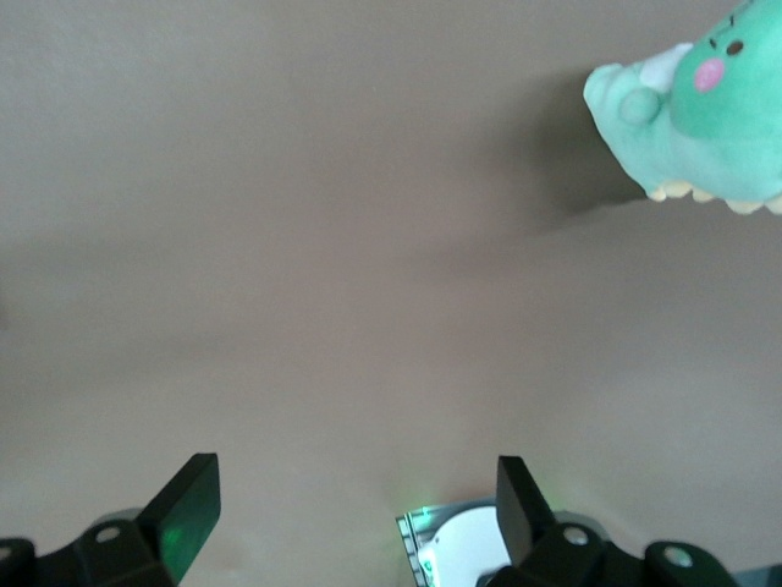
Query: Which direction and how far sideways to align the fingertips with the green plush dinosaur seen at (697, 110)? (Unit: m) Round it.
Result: Probably 0.20 m right.
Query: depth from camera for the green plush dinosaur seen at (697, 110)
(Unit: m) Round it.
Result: Somewhere near 0.30 m.
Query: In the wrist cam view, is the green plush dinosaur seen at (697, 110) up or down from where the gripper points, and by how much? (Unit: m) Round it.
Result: 0.16 m up.
